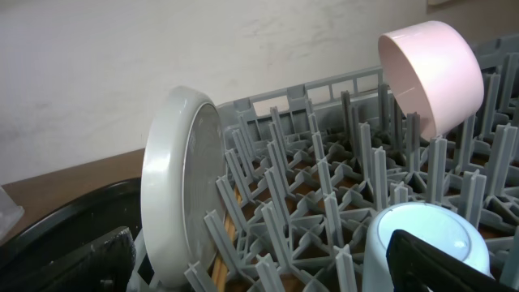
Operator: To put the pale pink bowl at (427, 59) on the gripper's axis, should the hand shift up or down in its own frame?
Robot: Shift up.
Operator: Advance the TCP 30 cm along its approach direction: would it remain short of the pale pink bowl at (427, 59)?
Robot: Nope
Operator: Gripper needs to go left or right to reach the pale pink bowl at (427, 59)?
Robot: I'm going with right.
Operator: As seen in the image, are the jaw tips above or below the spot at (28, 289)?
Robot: The jaw tips appear above the spot at (28, 289) in the image.
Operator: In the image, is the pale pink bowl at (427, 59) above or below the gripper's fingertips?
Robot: The pale pink bowl at (427, 59) appears above the gripper's fingertips in the image.
